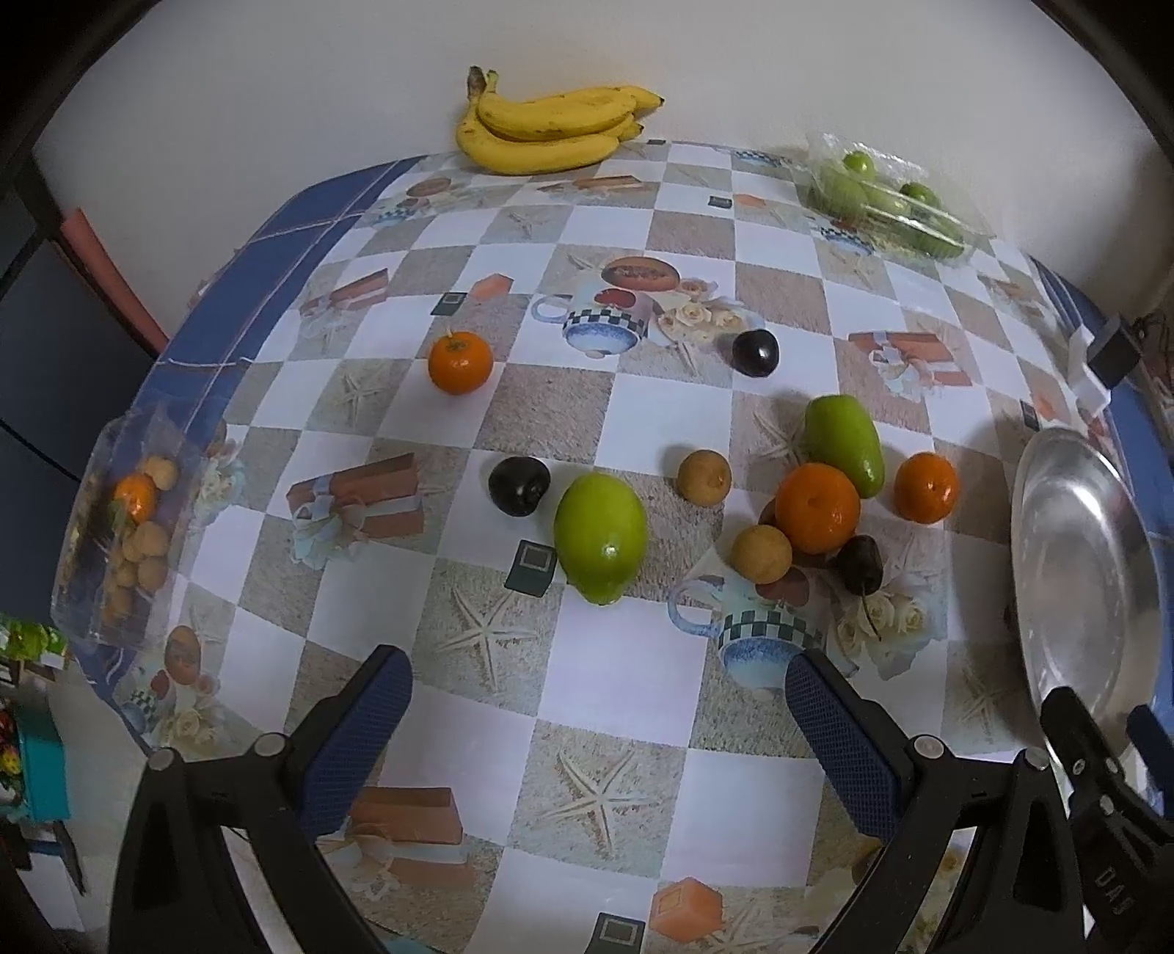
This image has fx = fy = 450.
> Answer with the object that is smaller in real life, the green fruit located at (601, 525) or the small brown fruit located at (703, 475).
small brown fruit
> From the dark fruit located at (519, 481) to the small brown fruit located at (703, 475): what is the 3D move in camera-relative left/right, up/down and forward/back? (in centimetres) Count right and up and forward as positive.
[8.1, 0.3, -0.5]
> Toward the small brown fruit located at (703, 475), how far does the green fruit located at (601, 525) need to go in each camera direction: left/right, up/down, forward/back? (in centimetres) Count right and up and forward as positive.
[4.5, 2.2, 1.9]
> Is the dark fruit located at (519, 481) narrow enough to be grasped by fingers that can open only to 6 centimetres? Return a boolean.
True
